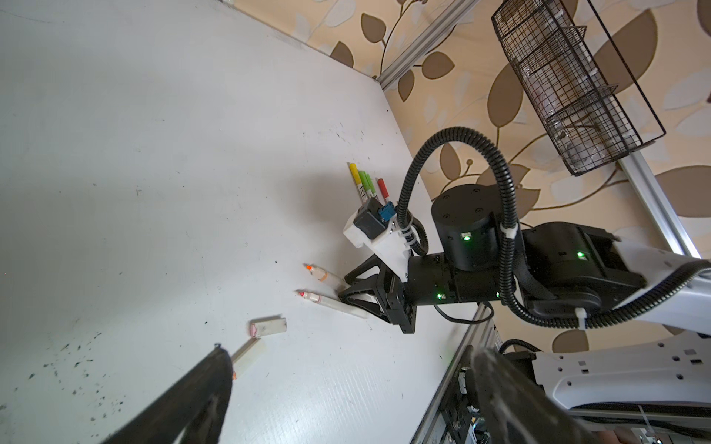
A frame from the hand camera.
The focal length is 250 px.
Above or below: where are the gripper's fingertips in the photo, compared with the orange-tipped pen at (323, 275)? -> The gripper's fingertips appear below the orange-tipped pen at (323, 275) in the photo.
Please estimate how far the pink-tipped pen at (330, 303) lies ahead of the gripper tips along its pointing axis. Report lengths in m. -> The pink-tipped pen at (330, 303) is 0.193 meters ahead.
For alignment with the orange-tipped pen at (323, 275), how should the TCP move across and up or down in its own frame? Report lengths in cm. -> Shift 4.1 centimeters to the left and 13.4 centimeters down.
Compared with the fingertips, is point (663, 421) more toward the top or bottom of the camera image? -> Point (663, 421) is nearer the bottom of the camera image than the fingertips.
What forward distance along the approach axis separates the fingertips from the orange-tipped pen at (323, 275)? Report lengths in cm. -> 22.2 centimeters in the pointing direction.
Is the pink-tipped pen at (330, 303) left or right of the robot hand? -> The pink-tipped pen at (330, 303)? left.
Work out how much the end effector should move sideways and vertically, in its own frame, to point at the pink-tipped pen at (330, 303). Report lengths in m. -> The sideways and vertical offset from the gripper's axis to the pink-tipped pen at (330, 303) is 0.029 meters to the left and 0.157 meters down.
